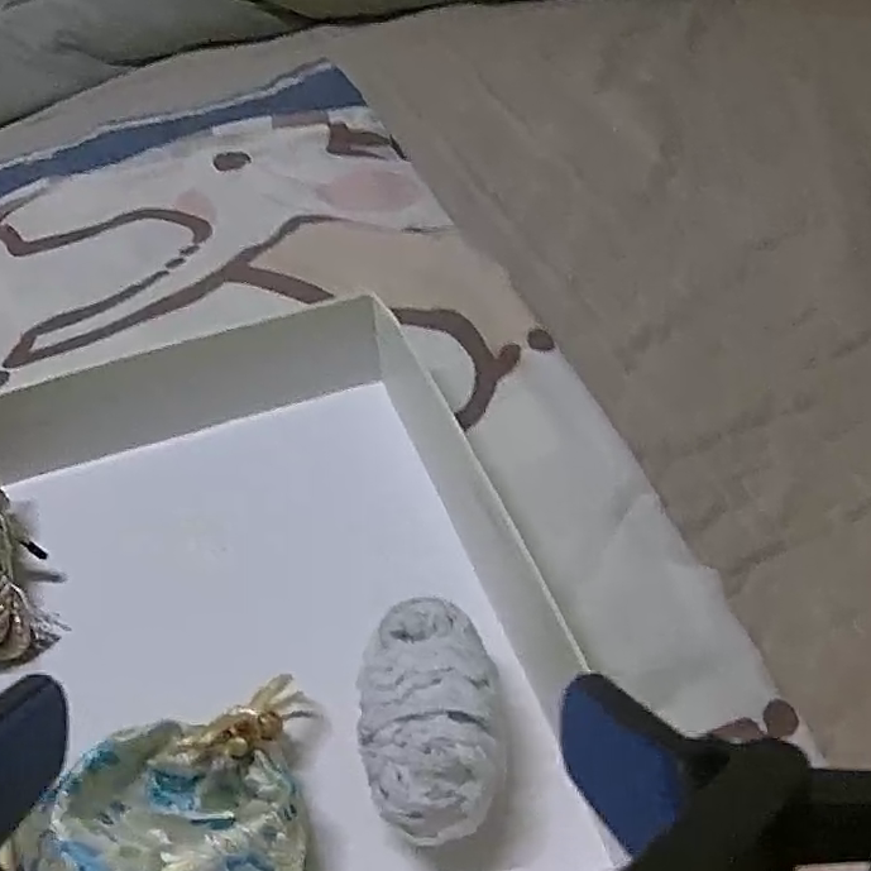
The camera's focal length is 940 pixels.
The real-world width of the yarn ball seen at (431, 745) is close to 4.3 cm.
